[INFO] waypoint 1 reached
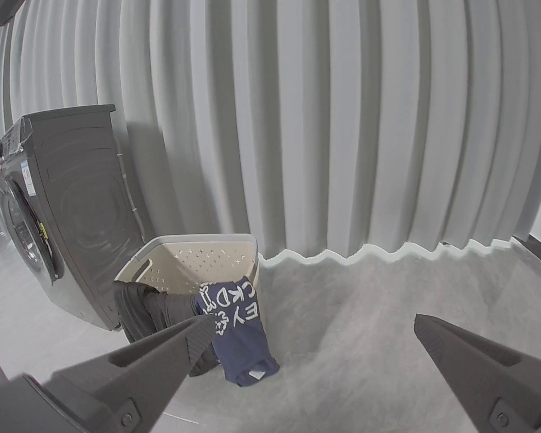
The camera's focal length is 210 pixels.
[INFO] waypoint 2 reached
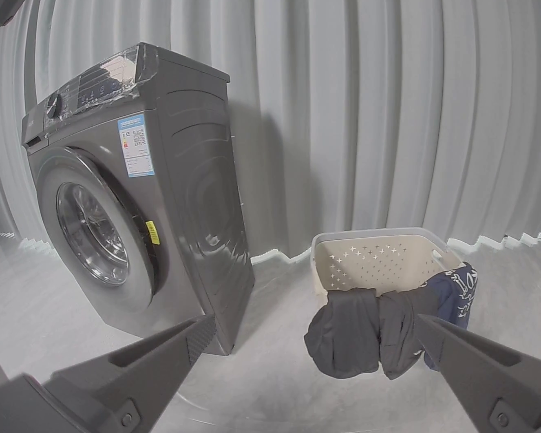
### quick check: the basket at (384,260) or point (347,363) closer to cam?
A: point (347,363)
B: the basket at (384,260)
A

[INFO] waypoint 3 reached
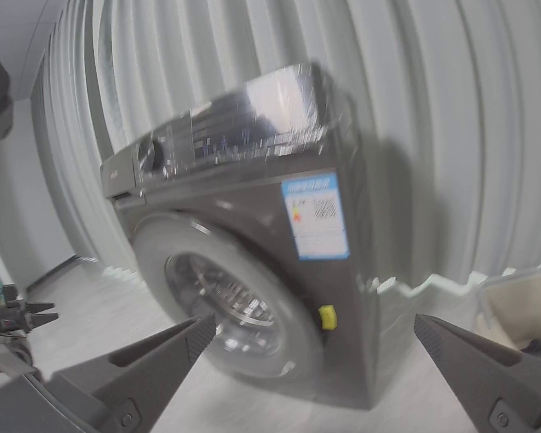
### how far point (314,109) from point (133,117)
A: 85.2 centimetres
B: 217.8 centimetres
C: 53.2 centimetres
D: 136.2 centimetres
D

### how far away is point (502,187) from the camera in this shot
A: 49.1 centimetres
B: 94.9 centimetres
A

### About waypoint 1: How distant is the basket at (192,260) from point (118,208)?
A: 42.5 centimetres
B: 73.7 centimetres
A

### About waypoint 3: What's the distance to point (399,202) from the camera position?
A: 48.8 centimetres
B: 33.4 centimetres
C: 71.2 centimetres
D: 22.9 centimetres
C

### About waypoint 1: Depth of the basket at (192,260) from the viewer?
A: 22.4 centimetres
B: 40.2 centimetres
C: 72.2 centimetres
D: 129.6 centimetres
C

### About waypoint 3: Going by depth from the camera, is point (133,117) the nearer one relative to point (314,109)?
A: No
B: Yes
A

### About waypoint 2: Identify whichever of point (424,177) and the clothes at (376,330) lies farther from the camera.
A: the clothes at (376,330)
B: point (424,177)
B

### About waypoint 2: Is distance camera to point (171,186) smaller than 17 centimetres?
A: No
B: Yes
A

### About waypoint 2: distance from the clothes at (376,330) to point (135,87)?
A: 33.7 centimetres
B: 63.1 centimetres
B

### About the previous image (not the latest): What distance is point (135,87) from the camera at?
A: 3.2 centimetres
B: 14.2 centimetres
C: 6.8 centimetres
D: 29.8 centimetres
D

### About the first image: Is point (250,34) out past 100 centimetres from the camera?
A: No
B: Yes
A

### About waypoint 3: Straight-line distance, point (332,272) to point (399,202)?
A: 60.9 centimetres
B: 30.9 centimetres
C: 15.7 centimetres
A

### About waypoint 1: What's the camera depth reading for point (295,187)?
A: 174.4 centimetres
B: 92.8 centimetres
B

